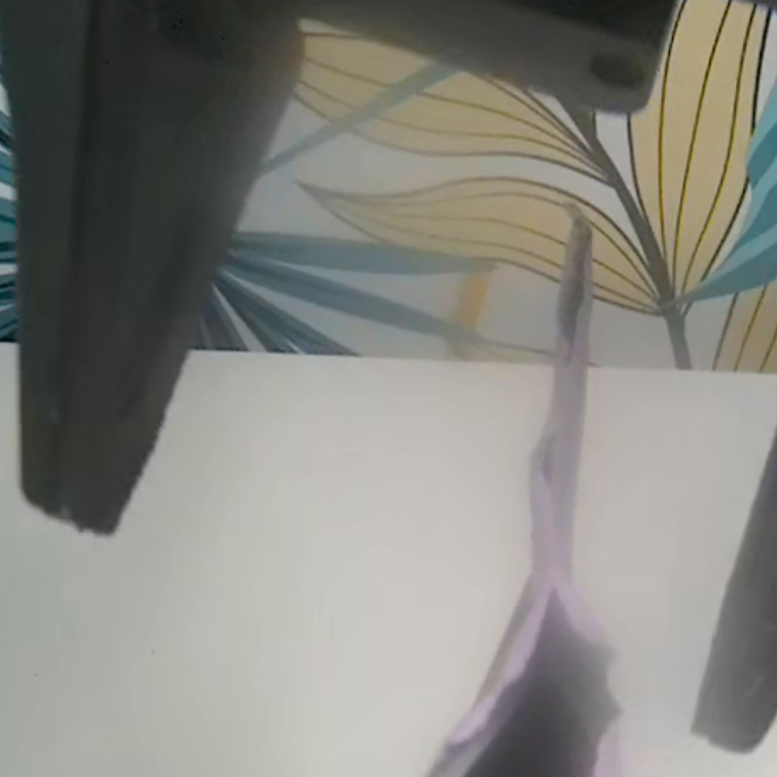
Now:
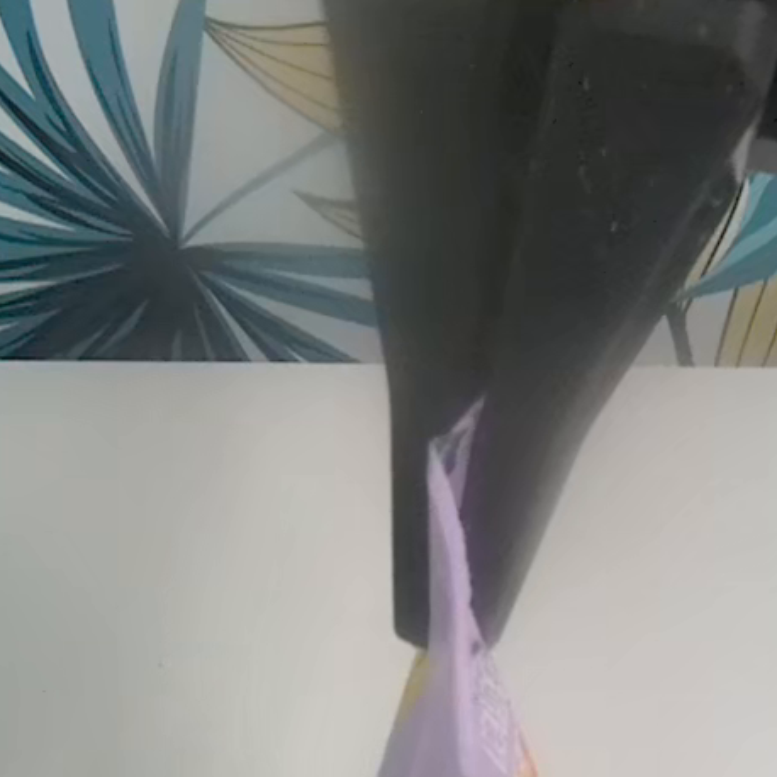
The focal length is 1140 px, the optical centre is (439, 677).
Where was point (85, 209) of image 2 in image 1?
hidden
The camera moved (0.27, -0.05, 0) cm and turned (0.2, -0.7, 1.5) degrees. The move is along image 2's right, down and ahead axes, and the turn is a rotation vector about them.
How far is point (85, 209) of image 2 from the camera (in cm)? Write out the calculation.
Same point in image 1: hidden, so can't triangulate
Depth by eye: about 67.9 cm
